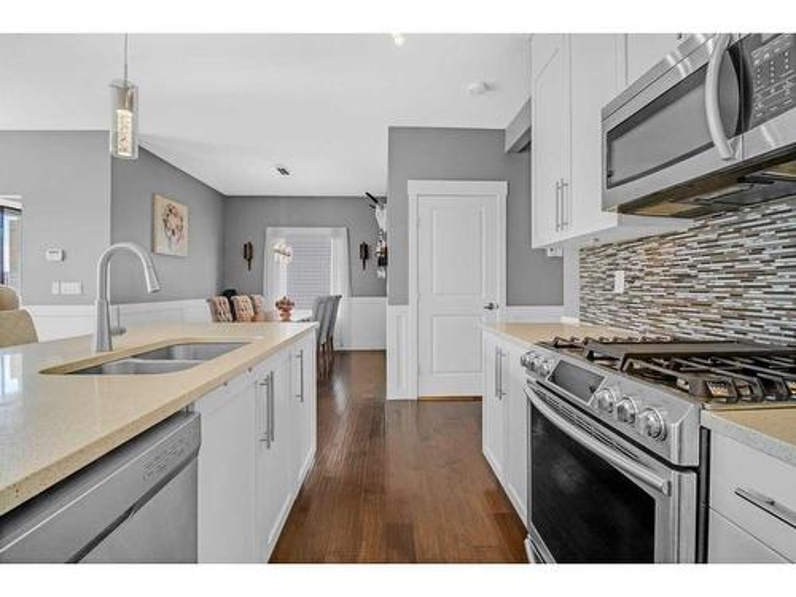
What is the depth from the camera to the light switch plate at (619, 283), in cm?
233.0
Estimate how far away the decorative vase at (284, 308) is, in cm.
560.5
